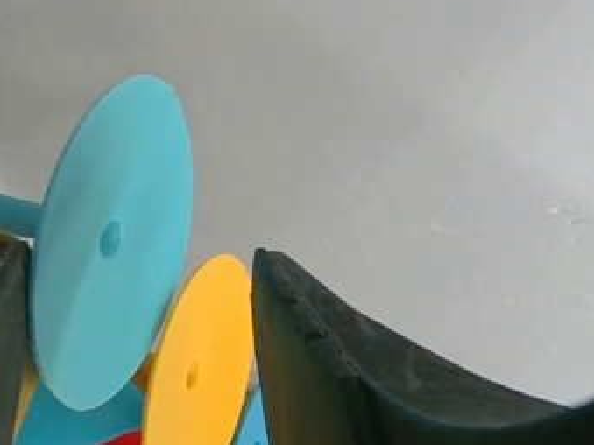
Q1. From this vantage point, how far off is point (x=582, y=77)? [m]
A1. Approx. 0.44 m.

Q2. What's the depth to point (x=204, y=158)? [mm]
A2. Approx. 560 mm.

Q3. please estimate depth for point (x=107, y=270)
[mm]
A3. Approx. 156 mm.

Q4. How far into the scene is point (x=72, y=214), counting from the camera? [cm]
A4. Approx. 14 cm.

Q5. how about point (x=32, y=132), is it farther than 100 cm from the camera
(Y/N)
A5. N.

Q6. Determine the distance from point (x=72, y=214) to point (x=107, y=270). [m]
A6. Approx. 0.02 m.

